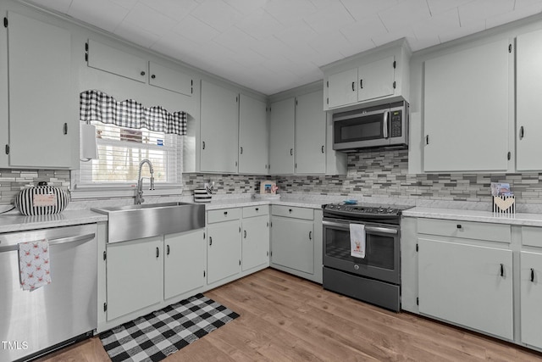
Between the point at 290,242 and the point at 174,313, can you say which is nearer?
the point at 174,313

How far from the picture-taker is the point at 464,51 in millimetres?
2408

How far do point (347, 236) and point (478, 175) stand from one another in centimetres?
135

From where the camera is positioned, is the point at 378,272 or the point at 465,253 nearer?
the point at 465,253

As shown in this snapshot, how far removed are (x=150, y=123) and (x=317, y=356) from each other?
8.65ft

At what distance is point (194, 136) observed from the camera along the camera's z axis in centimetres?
311

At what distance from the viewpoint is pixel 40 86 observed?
200 centimetres

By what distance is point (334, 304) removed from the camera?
2580 millimetres

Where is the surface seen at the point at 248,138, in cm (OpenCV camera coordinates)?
(-31, -59, 374)

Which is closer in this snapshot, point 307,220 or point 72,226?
point 72,226

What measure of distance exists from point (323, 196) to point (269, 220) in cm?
82

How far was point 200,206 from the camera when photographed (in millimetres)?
2680

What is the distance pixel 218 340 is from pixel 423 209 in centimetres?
211

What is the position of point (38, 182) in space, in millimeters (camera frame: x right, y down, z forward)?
(-1863, 14, 2162)

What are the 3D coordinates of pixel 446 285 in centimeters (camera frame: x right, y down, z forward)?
(144, 85, 221)

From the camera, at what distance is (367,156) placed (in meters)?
3.32

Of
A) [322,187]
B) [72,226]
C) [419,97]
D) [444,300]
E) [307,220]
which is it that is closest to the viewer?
[72,226]

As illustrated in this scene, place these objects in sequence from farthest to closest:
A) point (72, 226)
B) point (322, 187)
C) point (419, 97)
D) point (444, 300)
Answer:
point (322, 187), point (419, 97), point (444, 300), point (72, 226)

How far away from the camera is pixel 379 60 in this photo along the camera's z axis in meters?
2.64

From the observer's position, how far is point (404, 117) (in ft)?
8.68

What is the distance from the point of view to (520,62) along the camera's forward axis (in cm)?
217

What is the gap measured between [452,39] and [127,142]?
3265 millimetres

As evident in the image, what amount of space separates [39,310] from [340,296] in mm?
2465
